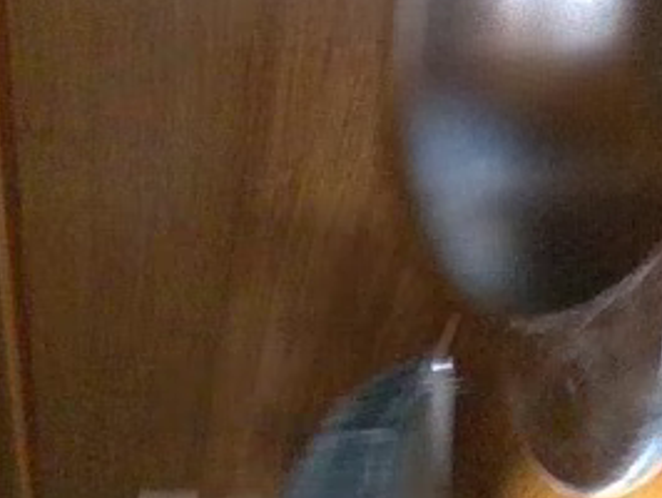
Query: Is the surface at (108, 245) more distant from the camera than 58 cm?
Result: No
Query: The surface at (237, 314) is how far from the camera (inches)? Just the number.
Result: 14.6
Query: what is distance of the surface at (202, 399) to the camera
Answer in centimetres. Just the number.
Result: 40.6
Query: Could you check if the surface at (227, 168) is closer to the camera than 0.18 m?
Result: No
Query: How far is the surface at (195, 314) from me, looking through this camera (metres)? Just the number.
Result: 0.372
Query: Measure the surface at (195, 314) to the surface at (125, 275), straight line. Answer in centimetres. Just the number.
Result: 3.0
